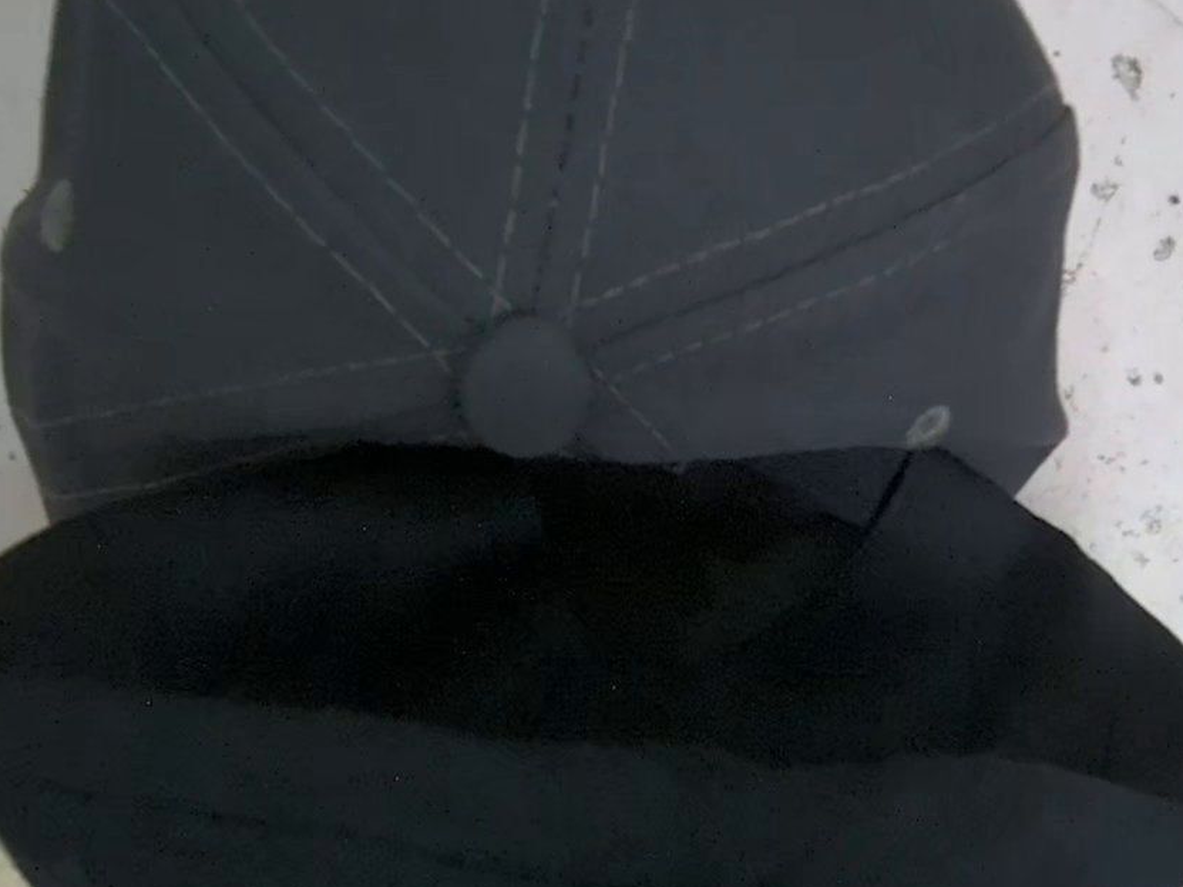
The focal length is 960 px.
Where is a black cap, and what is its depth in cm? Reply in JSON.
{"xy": [557, 130], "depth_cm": 10.8}
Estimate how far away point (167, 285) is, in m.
0.115
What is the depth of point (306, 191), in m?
0.108
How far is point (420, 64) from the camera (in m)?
0.106
